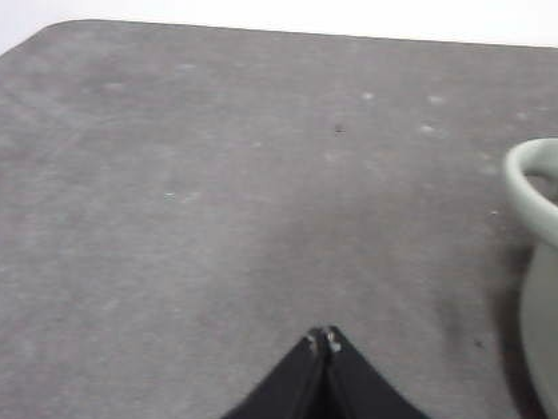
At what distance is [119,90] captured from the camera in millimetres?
565

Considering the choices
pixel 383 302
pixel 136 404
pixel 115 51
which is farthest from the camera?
pixel 115 51

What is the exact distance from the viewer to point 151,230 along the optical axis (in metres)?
0.373

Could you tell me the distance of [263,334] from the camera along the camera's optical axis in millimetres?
299

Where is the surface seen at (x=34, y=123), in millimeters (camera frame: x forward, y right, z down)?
(499, -193, -68)

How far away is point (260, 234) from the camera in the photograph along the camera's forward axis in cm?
37.3

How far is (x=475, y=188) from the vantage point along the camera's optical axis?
0.428m

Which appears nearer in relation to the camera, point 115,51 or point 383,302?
point 383,302

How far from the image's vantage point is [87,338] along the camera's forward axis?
296 mm

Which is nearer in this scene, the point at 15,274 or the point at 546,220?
the point at 546,220

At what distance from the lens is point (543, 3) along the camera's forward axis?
70.2cm

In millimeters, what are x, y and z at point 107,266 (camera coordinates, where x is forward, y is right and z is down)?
(343, -94, 32)

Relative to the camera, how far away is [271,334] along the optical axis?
0.299 m

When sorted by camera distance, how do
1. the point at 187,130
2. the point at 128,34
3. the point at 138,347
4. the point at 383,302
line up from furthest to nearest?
the point at 128,34, the point at 187,130, the point at 383,302, the point at 138,347

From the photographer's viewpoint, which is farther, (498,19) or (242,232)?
(498,19)

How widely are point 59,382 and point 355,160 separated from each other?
267mm

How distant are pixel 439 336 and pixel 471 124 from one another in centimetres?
27.8

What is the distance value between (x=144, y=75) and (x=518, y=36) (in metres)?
0.444

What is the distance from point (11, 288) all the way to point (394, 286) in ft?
0.663

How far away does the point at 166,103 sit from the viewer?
543mm

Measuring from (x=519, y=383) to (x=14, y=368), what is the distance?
0.230 meters

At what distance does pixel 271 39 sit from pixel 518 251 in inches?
17.53

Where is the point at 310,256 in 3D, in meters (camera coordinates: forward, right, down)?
(0.354, 0.018, 0.028)
